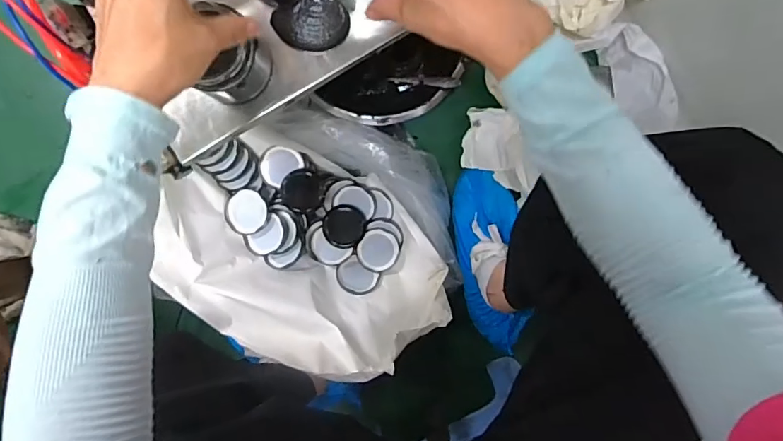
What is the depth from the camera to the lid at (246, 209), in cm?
68.8
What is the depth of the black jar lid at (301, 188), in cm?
69.3
